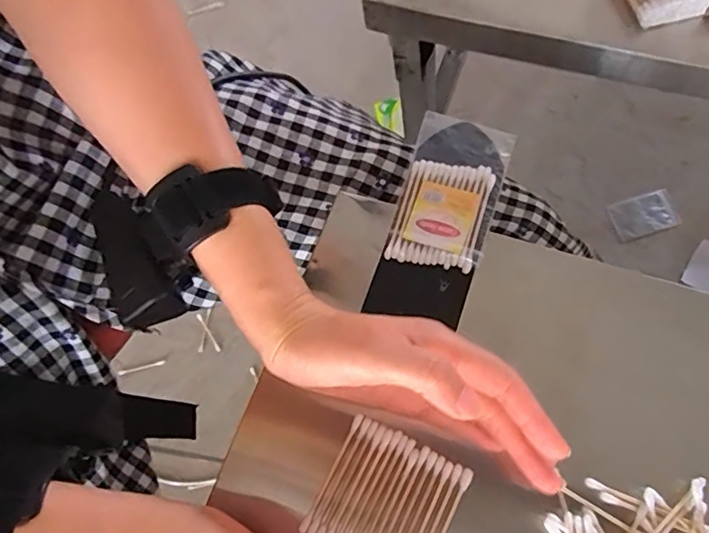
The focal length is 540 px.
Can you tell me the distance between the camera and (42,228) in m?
0.33

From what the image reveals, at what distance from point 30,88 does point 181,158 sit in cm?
12.5

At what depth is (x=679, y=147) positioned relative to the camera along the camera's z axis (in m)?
0.89

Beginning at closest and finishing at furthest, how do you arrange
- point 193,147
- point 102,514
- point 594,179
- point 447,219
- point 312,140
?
1. point 102,514
2. point 193,147
3. point 447,219
4. point 312,140
5. point 594,179

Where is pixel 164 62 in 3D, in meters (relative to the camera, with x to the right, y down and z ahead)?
(-0.091, -0.098, 0.283)

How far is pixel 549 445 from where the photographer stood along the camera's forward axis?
243 millimetres

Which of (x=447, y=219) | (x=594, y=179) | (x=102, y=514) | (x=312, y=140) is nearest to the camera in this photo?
(x=102, y=514)

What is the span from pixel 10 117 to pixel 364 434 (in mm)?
270

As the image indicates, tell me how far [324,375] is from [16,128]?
23.9cm

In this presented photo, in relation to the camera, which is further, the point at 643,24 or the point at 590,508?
the point at 643,24

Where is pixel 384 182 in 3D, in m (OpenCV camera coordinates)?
(0.023, -0.059, 0.385)

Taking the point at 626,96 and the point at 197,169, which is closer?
the point at 197,169

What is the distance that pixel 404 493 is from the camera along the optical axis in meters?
0.29

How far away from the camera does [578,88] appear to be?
96.8 centimetres

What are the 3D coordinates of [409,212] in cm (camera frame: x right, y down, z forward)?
(3.7, -3.4, 35.0)

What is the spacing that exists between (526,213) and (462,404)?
8.32 inches

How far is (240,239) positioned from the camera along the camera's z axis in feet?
0.89

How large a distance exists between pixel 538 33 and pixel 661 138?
0.63 m

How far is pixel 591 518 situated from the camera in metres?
0.26

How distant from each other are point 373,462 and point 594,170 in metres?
0.76

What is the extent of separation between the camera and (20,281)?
0.32m

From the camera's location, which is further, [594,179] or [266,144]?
[594,179]

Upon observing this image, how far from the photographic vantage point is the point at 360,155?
38.2 centimetres
